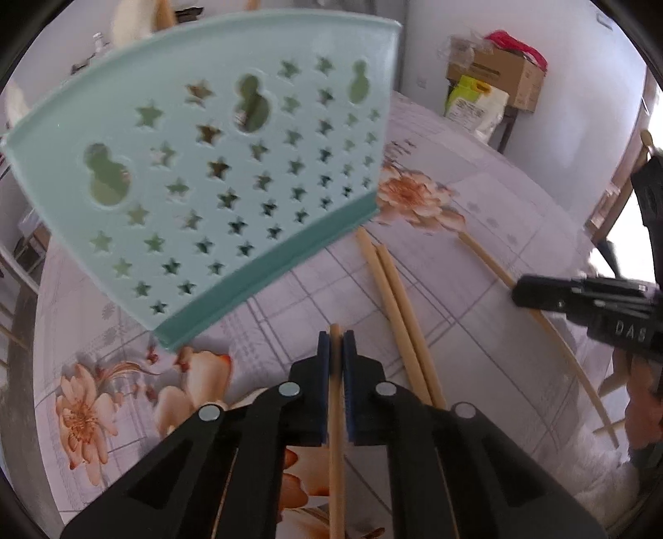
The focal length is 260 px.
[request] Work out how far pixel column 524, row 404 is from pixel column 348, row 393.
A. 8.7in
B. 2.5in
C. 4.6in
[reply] C
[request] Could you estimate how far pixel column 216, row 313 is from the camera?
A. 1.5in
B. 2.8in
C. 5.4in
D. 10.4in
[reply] C
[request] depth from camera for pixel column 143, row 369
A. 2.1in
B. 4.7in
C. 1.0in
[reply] B
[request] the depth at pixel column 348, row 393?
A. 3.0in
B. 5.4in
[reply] A
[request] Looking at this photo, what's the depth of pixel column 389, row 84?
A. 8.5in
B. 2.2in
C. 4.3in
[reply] C
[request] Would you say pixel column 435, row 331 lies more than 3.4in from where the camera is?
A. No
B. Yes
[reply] B
